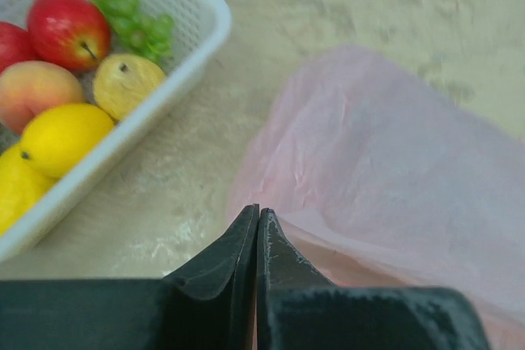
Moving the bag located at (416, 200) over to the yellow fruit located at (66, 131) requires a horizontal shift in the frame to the left.
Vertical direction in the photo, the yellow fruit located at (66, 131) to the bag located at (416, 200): down.
